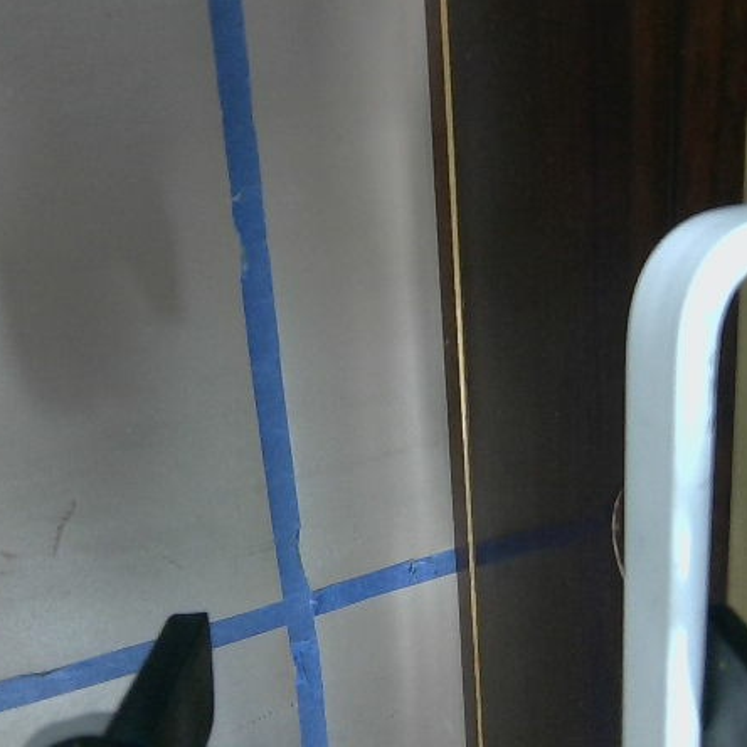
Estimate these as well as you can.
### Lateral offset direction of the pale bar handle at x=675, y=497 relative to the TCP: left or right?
right

